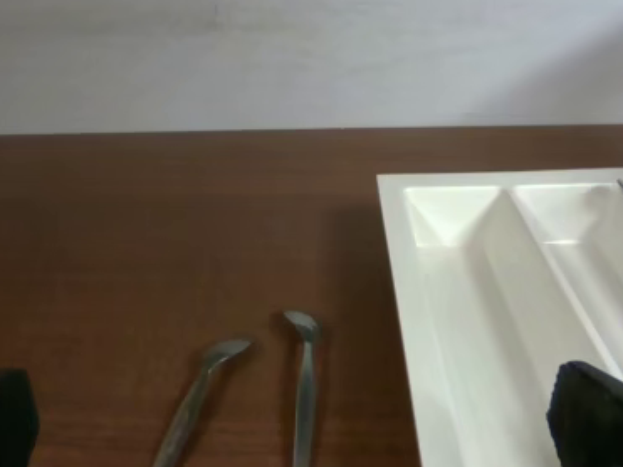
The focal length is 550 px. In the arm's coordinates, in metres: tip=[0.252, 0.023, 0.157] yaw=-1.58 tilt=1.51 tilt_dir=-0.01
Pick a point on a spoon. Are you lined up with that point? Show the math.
Spoon: pixel (225, 350)
Where the gripper would land, going straight down: below the image
Offset right in the image ≈ -0.052 m
Offset up in the image ≈ 0.181 m
Image right, in the arm's axes = (cos(yaw), sin(yaw)) = (cos(-1.58), sin(-1.58)) = (-0.009, -1.000)
Image up, in the arm's axes = (-sin(yaw), cos(yaw)) = (1.000, -0.009)
Move = offset right · image right + offset up · image up = -0.052 · (-0.009, -1.000) + 0.181 · (1.000, -0.009) = (0.181, 0.050) m
Goal = tip + move = (0.252, 0.023) + (0.181, 0.050) = (0.433, 0.073) m
Distance to move = √(0.181² + 0.050²) = 0.188 m
Lined up (within 0.02 m)? 0.188 ≥ 0.02, so no
